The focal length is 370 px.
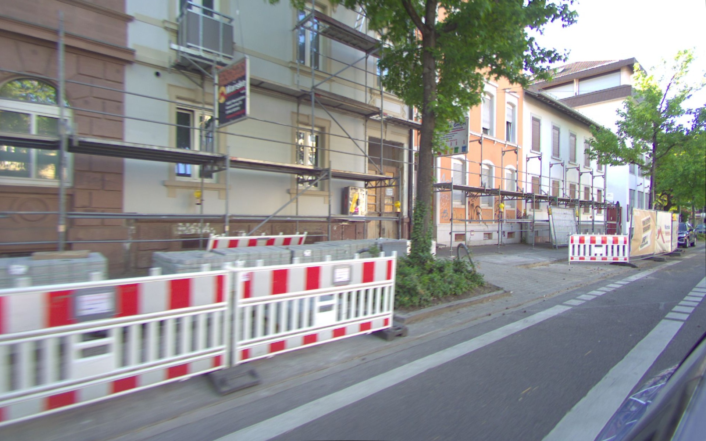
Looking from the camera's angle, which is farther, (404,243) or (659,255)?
(659,255)

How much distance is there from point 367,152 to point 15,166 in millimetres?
8823

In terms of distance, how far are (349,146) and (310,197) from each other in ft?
7.29

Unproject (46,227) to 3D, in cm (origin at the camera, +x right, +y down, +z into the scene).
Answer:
(-574, 21, 694)

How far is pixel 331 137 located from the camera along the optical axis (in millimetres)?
11255

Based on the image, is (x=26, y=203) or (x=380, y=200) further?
(x=380, y=200)

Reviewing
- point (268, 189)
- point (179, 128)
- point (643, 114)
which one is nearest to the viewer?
point (179, 128)

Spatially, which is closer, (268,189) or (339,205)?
(268,189)

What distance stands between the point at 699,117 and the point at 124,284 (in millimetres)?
23862

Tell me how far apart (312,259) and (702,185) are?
38.6 meters

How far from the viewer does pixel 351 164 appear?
1175 cm

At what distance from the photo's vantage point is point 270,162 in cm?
817

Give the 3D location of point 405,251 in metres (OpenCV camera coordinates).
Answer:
(1.12, 0.67, 7.10)

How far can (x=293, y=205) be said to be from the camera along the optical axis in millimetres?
10416

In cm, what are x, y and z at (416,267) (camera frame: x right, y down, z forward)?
(125, 90, 670)

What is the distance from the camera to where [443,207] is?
1495 centimetres

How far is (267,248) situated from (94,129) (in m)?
4.33

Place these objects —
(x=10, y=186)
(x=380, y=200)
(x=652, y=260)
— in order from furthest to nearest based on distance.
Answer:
(x=652, y=260), (x=380, y=200), (x=10, y=186)

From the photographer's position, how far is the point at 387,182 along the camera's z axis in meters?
11.0

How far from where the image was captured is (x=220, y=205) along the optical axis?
9096mm

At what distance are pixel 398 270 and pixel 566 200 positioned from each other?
699 inches

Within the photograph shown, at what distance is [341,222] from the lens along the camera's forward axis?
11.5 m

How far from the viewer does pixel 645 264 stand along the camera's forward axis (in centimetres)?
1253
